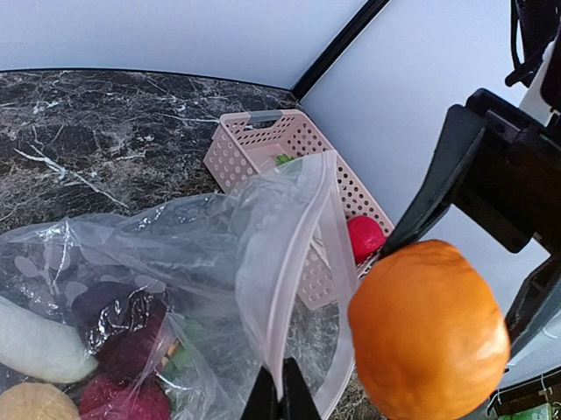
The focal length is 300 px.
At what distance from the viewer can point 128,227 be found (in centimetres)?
29.8

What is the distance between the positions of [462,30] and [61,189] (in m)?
0.803

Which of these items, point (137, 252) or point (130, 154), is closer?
point (137, 252)

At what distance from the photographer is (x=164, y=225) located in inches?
12.66

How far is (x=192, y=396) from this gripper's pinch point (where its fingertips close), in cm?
17.5

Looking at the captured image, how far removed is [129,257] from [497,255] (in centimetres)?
70.4

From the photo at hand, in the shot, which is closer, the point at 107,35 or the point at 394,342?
the point at 394,342

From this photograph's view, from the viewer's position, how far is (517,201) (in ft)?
0.394

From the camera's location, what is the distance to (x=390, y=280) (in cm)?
9.3

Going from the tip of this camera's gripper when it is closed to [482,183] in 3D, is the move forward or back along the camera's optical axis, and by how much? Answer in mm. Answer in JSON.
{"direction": "forward", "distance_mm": 42}

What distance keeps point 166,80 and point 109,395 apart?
1.643 feet

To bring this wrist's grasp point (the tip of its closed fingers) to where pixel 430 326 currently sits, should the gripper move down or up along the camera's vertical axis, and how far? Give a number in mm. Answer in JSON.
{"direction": "up", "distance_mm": 20}

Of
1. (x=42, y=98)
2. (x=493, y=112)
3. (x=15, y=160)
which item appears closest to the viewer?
(x=493, y=112)

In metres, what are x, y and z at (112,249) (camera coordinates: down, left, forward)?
(0.039, 0.161, 0.271)

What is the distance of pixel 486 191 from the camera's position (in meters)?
0.134

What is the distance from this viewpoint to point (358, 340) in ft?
0.314

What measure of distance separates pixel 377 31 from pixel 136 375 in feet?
2.727

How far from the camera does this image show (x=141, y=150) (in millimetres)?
382

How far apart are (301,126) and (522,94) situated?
49.0cm

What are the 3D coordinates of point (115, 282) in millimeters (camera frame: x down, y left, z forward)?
(67, 149, 252)

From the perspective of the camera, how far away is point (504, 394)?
50.6 centimetres

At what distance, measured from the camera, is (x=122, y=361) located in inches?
8.23

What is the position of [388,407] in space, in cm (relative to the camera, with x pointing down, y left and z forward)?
(6.8, -4.0, 8.3)

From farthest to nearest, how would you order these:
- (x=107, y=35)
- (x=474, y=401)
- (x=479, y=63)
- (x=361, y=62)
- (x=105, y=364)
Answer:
(x=361, y=62), (x=479, y=63), (x=107, y=35), (x=105, y=364), (x=474, y=401)

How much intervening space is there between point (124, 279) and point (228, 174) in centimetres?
20.3

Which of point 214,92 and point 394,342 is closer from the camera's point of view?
point 394,342

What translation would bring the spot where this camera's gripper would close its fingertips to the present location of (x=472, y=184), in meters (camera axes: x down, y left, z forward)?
(-0.069, -0.108, 0.048)
